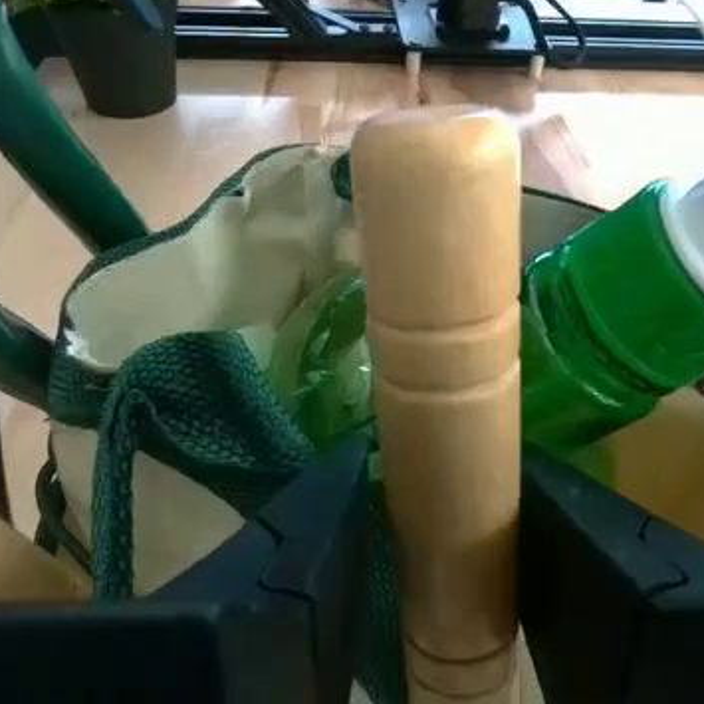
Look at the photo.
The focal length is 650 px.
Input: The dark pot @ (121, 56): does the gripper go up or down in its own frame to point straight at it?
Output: up
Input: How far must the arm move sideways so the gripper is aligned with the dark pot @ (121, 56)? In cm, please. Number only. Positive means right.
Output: -18.3
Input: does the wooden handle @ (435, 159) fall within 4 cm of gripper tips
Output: no
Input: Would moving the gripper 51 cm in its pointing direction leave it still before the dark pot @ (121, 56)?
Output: no
